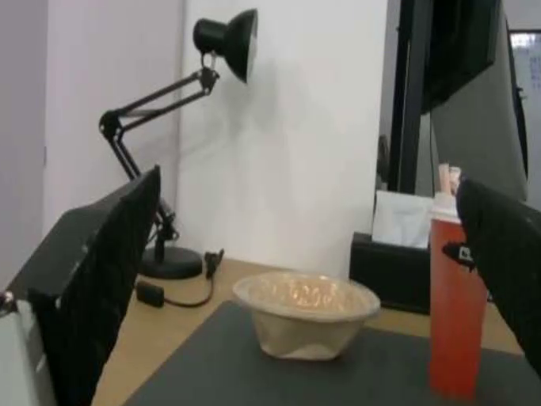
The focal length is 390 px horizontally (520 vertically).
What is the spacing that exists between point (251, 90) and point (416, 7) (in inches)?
18.52

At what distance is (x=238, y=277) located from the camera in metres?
0.885

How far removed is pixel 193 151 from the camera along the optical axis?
41.61 inches

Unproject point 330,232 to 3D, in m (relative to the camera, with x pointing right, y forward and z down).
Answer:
(0.151, 0.968, 0.055)

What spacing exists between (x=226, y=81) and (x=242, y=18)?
0.726 feet

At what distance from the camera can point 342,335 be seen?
52.6 cm

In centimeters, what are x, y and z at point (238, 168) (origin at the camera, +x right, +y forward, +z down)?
(-8.6, 102.6, -6.8)

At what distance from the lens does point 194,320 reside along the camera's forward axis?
642mm

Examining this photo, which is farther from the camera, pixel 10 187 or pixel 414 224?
pixel 10 187

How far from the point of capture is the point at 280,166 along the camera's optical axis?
39.21 inches

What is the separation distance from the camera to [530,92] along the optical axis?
252.5 cm

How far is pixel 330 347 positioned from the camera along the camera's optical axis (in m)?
0.536

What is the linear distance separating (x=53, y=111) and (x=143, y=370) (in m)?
0.877

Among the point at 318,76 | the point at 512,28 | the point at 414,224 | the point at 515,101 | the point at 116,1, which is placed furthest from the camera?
the point at 512,28

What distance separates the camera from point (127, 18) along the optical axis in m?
1.053

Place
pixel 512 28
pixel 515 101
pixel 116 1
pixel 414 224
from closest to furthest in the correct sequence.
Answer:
1. pixel 414 224
2. pixel 116 1
3. pixel 515 101
4. pixel 512 28

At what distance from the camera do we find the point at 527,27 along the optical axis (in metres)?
2.582

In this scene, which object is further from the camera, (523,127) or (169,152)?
(523,127)

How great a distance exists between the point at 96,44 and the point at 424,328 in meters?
0.994

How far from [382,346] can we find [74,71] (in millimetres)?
991

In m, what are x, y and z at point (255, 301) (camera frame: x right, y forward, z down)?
(-0.020, 0.522, 0.100)

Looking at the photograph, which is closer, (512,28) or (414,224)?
(414,224)

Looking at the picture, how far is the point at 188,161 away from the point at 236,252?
0.751 feet
